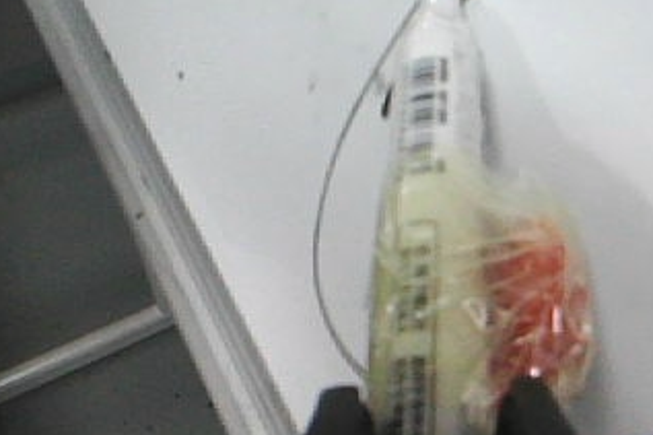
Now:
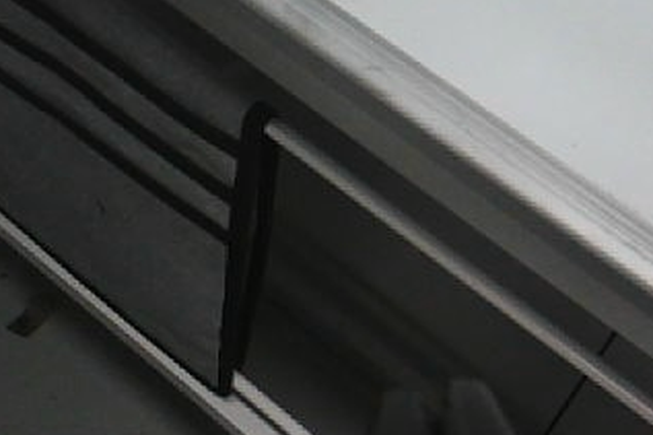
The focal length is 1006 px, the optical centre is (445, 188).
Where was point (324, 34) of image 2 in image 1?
out of view
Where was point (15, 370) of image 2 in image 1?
hidden
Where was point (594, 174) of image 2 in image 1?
out of view
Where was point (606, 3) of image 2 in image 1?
out of view
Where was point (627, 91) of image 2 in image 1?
out of view
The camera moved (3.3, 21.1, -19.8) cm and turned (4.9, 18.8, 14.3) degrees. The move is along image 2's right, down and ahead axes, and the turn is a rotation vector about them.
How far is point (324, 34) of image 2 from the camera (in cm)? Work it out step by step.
Same point in image 1: out of view, so can't triangulate
Depth by eye: about 37.0 cm
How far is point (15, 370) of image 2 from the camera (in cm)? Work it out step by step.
Same point in image 1: hidden, so can't triangulate
Depth by eye: about 115.0 cm
